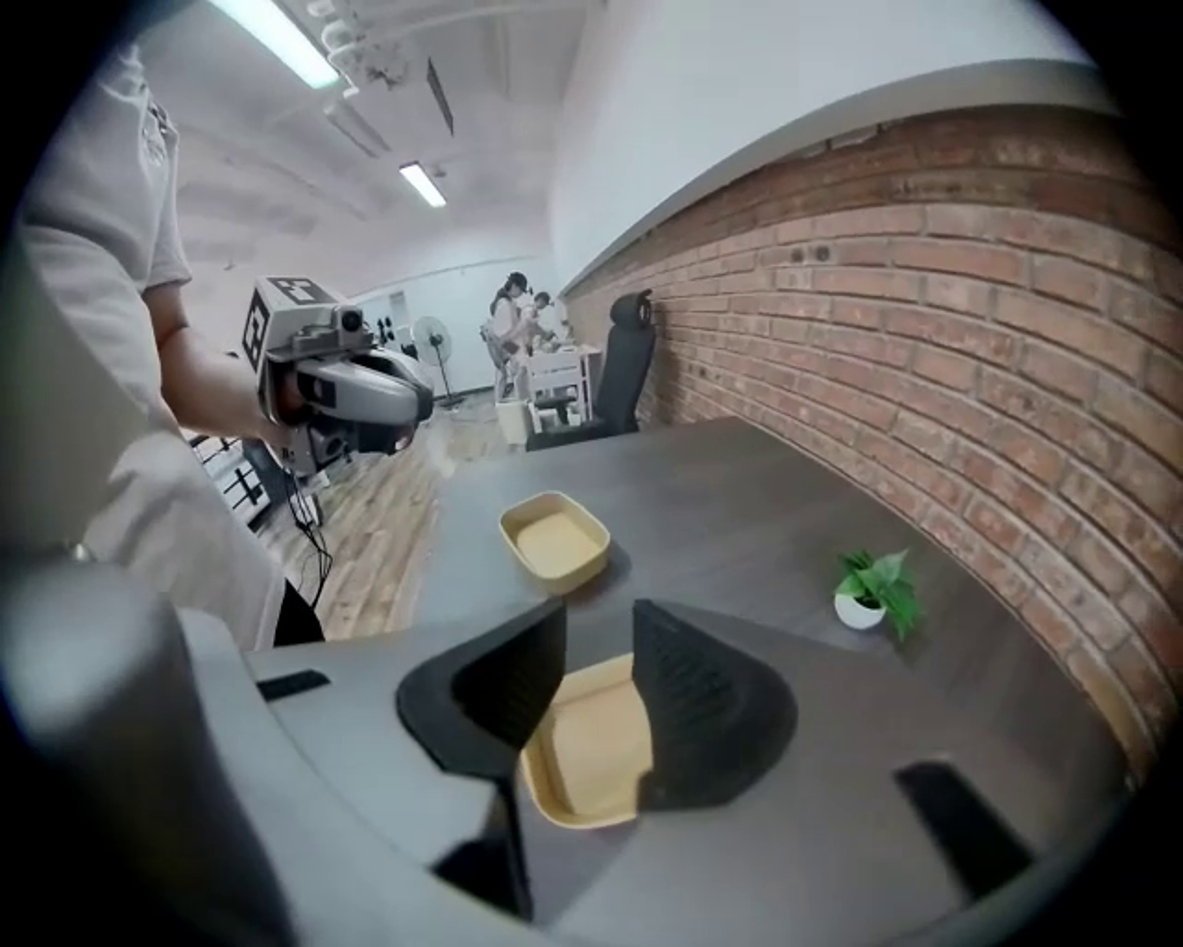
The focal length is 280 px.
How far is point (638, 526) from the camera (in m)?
0.438
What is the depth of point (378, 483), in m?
2.139
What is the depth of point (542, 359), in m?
1.767
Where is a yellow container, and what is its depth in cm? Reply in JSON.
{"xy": [561, 544], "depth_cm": 41.0}
